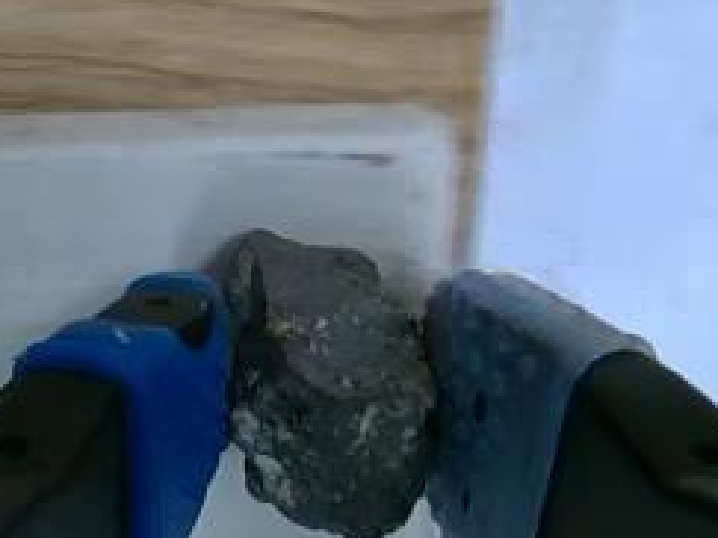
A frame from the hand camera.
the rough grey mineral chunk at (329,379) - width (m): 0.023
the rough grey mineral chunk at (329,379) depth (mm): 130
